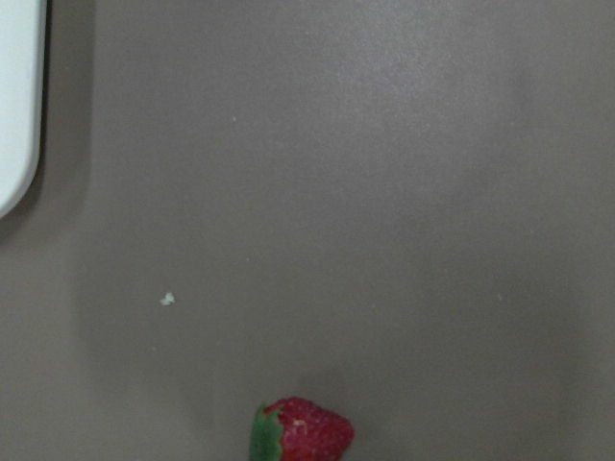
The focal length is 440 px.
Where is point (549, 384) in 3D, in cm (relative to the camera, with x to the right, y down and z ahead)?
(9.3, 6.0, 17.2)

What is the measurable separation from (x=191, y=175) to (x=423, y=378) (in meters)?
0.13

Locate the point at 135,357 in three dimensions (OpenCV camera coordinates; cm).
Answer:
(-7.1, 5.3, 18.2)

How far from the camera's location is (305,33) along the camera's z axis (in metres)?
0.19

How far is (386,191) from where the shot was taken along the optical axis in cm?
18.3

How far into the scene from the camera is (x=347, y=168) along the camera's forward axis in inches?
7.29

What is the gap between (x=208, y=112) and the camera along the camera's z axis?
7.53 inches

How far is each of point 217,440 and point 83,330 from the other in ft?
0.23

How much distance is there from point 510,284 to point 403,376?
0.06 meters

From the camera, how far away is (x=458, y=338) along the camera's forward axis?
0.576ft

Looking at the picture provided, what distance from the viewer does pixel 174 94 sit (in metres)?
0.19

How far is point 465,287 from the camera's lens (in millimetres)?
178

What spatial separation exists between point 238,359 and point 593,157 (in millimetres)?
166

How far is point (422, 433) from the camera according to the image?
0.565ft

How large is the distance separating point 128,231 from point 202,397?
0.07m

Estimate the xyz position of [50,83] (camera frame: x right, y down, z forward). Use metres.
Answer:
(-0.114, -0.065, 0.196)

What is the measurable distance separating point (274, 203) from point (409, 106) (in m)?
0.07

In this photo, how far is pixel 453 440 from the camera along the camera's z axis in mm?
172
